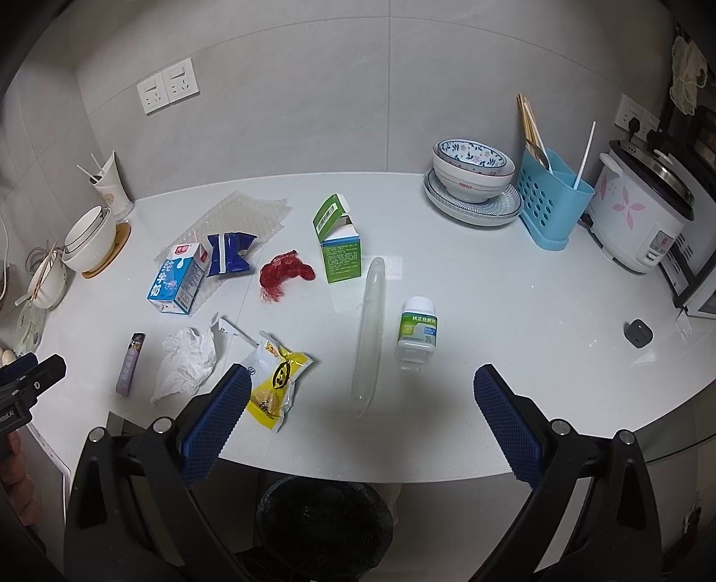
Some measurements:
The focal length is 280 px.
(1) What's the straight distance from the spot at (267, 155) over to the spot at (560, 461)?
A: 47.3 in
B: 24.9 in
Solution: B
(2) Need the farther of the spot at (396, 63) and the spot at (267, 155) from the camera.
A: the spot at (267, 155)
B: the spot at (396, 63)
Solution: A
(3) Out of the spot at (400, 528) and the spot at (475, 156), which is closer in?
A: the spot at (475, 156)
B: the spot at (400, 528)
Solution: A
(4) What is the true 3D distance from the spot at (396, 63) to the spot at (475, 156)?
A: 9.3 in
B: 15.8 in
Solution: A
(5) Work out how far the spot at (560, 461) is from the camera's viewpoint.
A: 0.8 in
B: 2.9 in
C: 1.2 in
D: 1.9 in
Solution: D
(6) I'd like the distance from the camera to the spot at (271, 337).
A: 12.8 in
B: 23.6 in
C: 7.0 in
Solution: A
